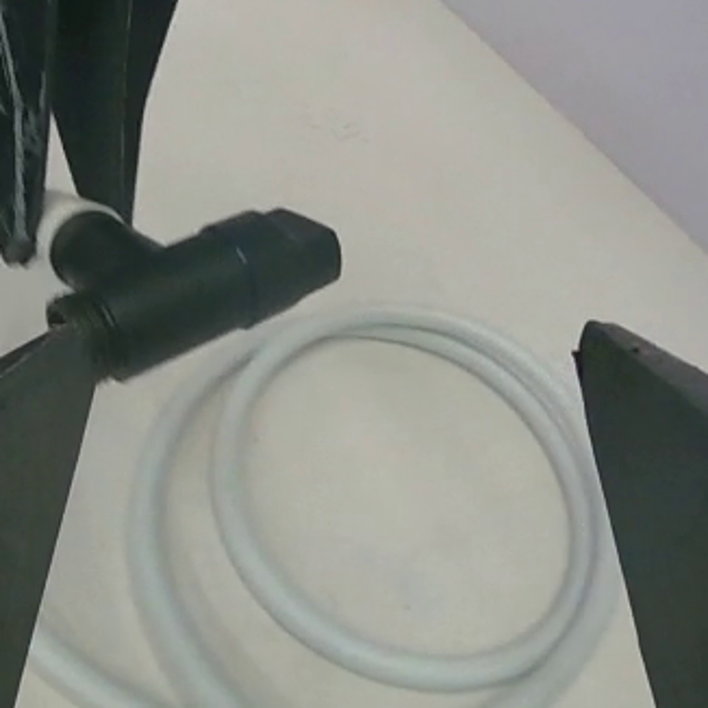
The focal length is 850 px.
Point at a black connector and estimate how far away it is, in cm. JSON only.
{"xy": [146, 302], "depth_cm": 17.2}
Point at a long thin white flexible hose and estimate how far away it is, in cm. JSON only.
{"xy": [537, 665], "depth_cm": 39.7}
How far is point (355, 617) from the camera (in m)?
0.395
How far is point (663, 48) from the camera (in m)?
0.690
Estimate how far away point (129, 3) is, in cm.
21.3
